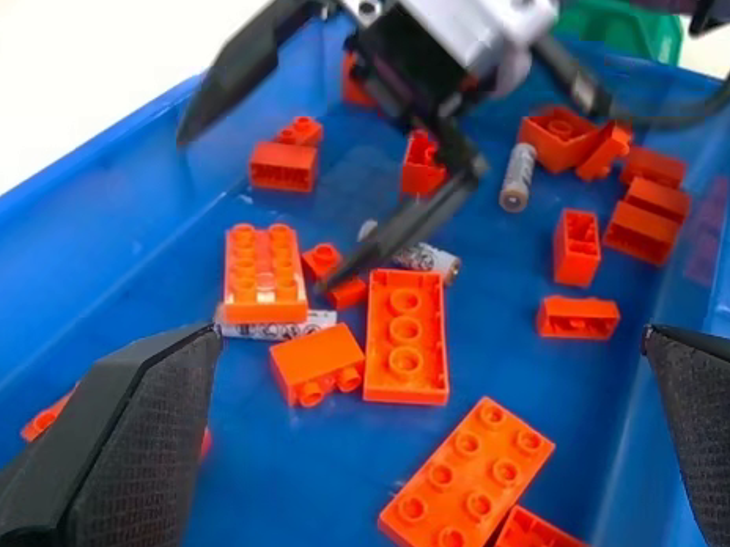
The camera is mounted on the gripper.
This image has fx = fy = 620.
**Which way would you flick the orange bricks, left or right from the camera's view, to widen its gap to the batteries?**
left

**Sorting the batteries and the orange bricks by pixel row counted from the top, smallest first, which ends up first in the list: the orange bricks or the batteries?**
the batteries

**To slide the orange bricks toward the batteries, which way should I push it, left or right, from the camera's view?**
right

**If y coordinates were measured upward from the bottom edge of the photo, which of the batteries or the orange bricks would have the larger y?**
the batteries

